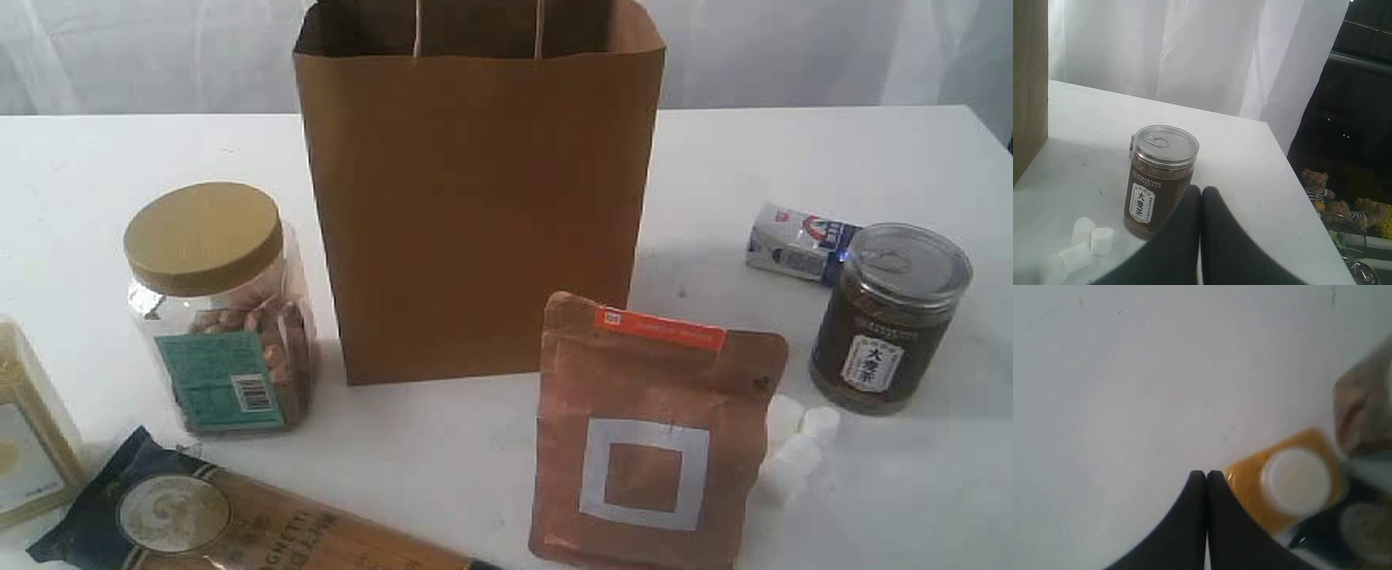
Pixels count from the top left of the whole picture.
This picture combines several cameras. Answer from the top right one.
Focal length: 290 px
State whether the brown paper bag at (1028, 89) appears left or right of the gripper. left
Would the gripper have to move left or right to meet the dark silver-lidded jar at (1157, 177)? left
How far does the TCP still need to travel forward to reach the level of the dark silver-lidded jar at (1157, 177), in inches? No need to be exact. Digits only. 7
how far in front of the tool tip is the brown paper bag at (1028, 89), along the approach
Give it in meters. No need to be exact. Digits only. 0.29
